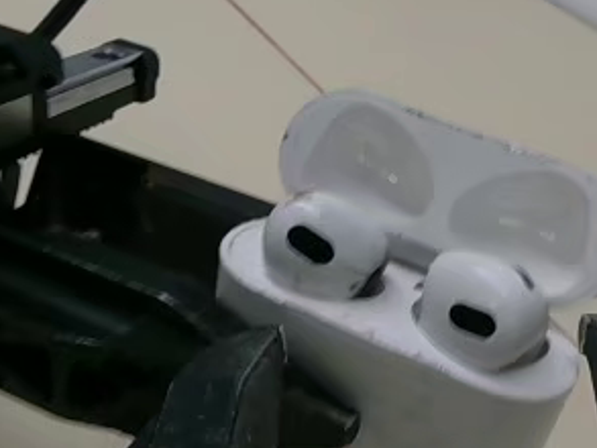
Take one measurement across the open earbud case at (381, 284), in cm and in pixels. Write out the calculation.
Real size ≈ 5.3 cm
Edge pixels: (245, 225), (581, 372)
Size in pixels = √((581 - 245)² + (372 - 225)²) = 367 px
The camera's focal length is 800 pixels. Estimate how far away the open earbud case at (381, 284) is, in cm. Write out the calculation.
Distance = focal length × real size / size in pixels = 800 × 5.3 / 367 = 11.6 cm
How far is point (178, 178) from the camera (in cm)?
14.7
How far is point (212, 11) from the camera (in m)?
0.588
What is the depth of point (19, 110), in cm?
13.7
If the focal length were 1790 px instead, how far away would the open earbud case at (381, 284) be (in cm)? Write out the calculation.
Distance = focal length × real size / size in pixels = 1790 × 5.3 / 367 = 25.9 cm
